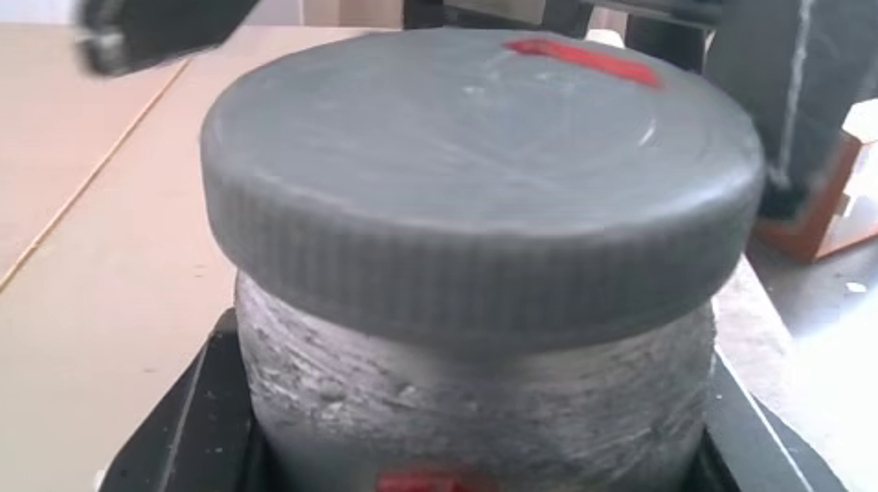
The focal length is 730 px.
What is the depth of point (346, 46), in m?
0.071
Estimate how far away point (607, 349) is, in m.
0.054
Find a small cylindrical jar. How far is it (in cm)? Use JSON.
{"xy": [522, 419], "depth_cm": 5.5}
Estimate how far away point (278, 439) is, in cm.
6.5
